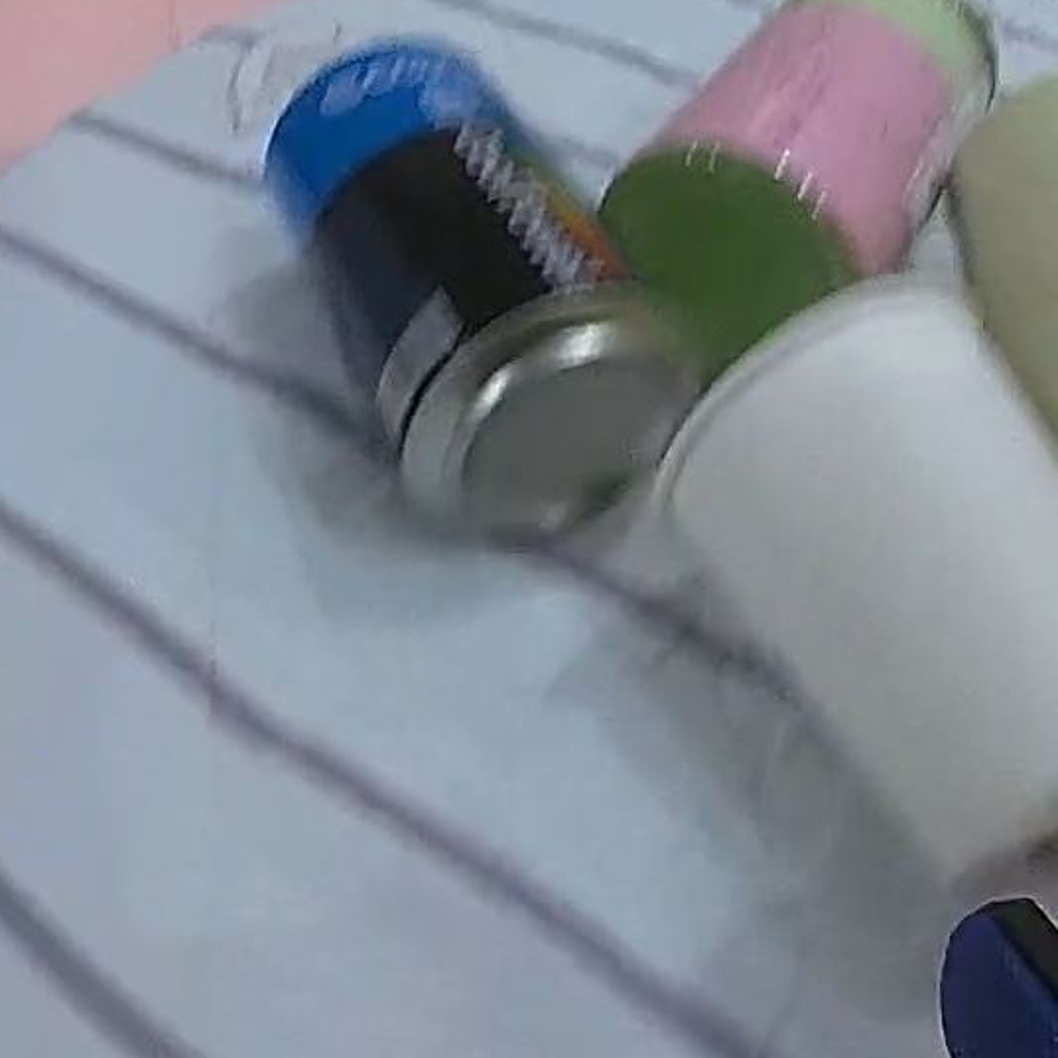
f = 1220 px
Question: Give me the width of the blue-black can, please. Measure in mm. Number only.
Answer: 56

Question: What's the distance to the blue-black can from the camera position (mm)? Number only.
Answer: 214

